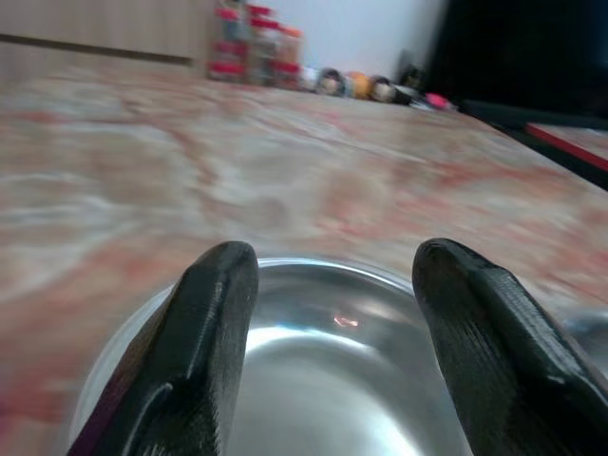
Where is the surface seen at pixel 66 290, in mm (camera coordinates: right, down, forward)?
(-146, 38, 234)

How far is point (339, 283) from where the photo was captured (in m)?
0.21

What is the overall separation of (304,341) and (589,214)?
40.6 cm

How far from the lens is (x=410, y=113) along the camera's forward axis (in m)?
0.85

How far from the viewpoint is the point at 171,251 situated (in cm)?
27.9

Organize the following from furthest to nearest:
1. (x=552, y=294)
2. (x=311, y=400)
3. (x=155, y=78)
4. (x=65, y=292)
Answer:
(x=155, y=78) → (x=552, y=294) → (x=65, y=292) → (x=311, y=400)

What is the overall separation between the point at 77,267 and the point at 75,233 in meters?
0.04

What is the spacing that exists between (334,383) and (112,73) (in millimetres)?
846

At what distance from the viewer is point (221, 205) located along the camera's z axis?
34.5cm

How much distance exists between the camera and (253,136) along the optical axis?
0.52 metres

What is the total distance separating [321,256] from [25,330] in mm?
188

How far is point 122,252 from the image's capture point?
0.893 feet

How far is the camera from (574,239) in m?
0.37

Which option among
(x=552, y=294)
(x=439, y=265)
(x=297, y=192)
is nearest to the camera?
(x=439, y=265)

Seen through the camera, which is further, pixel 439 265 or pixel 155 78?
pixel 155 78

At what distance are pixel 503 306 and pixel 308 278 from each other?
0.470 ft

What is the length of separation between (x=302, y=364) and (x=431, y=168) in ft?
1.23

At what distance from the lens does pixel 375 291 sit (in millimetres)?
205

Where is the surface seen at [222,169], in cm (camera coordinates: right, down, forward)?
(-8.9, -6.3, 41.3)

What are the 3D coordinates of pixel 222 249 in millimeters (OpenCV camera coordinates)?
(-19, 5, 89)

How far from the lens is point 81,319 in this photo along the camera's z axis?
0.706 ft

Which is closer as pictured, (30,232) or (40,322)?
(40,322)
